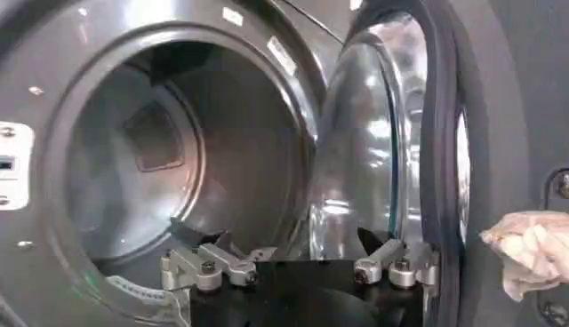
Relative to the camera, the spot at 65,164 sits at a depth of 32 cm.
The picture puts the spot at 128,59 at a depth of 37 cm.
The camera sees the spot at 65,92 at a depth of 31 cm.
The camera sees the spot at 335,13 at a depth of 62 cm.
By my estimate, the spot at 25,173 is 30 cm from the camera.
The camera is separated from the spot at 25,59 by 29 cm.
